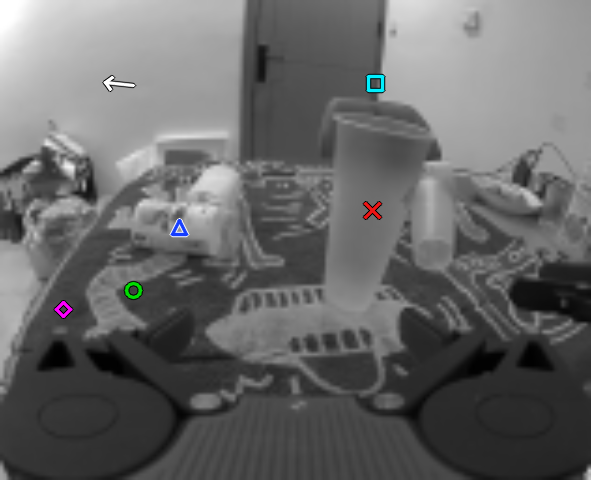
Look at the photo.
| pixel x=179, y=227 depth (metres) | 0.335 |
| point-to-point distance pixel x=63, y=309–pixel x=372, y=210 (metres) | 0.326 |
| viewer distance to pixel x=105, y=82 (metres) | 1.414 |
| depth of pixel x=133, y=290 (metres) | 0.302 |
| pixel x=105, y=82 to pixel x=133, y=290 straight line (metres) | 1.758 |
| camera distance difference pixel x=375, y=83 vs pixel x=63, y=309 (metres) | 1.529 |
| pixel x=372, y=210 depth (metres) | 0.240 |
